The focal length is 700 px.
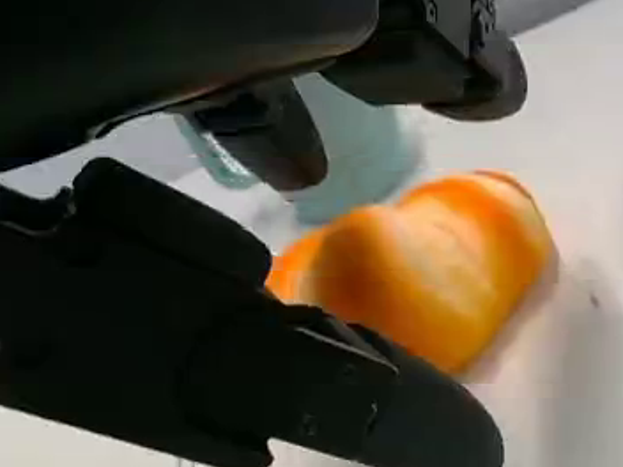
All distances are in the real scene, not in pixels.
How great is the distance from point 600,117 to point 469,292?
13.2 centimetres

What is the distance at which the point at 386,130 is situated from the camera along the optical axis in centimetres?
33.0

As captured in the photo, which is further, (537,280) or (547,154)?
(547,154)

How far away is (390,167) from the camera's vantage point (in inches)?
13.17

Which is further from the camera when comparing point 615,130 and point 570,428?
point 615,130

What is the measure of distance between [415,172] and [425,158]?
1.2 centimetres

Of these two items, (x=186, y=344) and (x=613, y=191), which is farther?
(x=613, y=191)

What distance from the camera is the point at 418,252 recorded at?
205mm

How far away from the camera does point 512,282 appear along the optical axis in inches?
8.25

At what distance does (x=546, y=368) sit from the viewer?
0.623ft

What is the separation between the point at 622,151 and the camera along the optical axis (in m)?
0.26

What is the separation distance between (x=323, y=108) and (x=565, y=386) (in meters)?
0.17

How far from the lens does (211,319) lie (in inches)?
3.59

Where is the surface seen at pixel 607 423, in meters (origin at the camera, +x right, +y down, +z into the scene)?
(0.072, 0.047, 0.164)

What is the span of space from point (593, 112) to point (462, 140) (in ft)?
0.22

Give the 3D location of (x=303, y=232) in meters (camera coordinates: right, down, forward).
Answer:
(-0.003, -0.001, 0.346)

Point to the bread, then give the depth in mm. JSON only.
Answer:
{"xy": [423, 267], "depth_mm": 202}

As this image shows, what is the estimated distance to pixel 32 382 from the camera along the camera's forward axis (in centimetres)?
8.3
